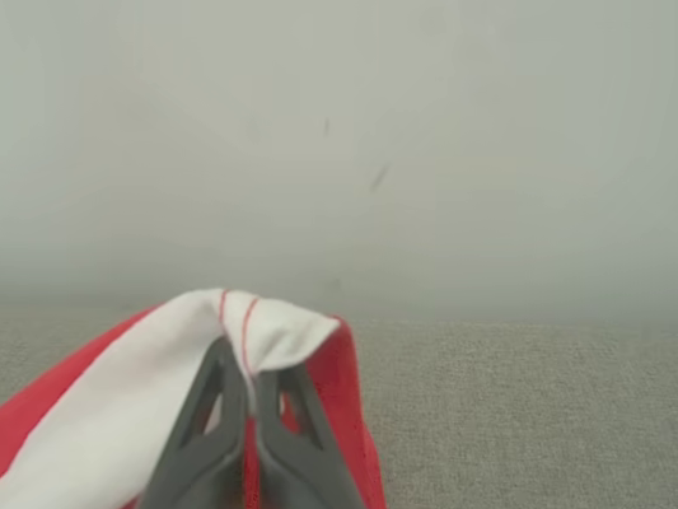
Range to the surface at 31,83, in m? 0.359 m
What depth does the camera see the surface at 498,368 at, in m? 0.277 m
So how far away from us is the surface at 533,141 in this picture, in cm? 35.3 cm
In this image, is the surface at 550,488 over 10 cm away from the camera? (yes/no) yes
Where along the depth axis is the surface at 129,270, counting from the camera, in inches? 17.5 in
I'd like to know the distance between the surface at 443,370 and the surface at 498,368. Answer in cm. 2.4 cm
